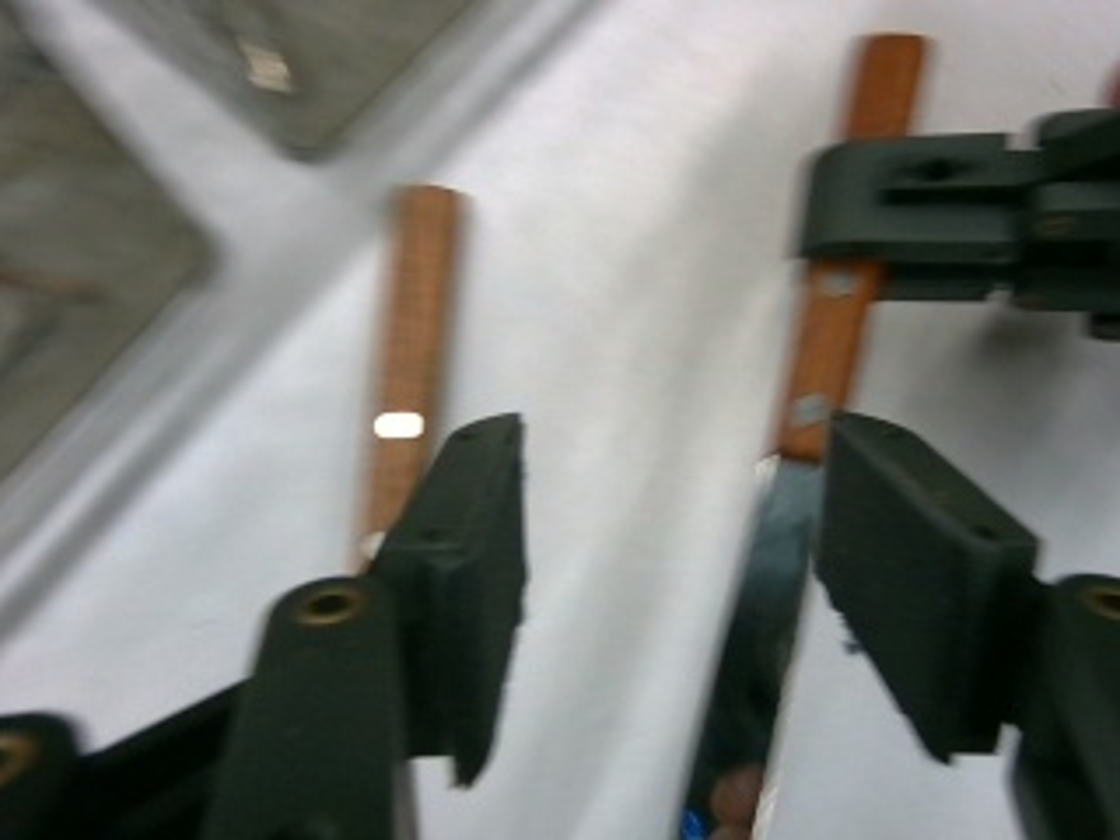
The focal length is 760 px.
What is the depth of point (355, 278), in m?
0.188
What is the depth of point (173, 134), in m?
0.190
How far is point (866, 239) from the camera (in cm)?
14.5
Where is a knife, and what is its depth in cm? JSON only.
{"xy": [428, 204], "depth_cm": 18.3}
